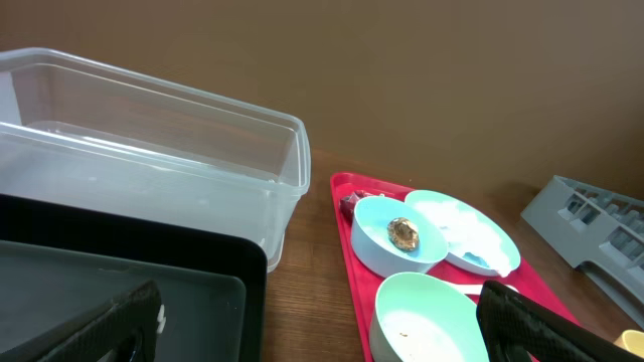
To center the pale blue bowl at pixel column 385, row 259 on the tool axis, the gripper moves 6.8 centimetres right and 15.7 centimetres down.
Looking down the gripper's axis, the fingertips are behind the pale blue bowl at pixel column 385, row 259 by 20.7 centimetres.
